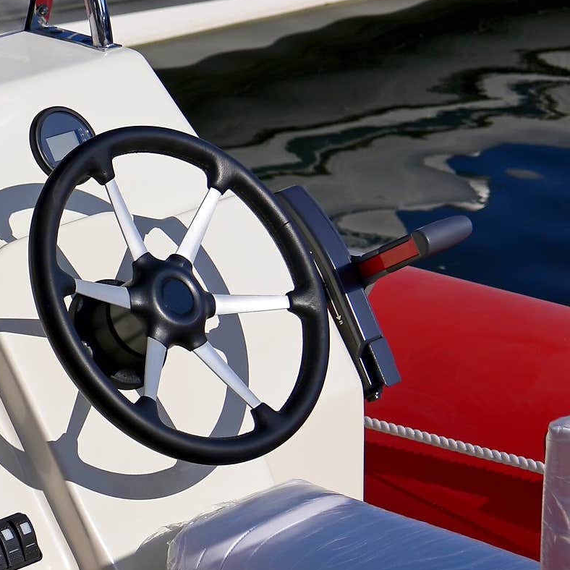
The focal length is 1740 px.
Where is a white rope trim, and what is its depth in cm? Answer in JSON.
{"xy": [454, 445], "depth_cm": 218.5}
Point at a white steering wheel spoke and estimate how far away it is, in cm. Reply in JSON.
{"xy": [126, 220], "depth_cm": 165.8}
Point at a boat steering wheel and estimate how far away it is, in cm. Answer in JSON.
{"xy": [174, 297], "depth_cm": 164.1}
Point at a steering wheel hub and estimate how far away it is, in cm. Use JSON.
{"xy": [170, 301], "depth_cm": 163.7}
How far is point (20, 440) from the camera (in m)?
1.68
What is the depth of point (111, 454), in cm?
169.4
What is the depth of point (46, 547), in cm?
164.8
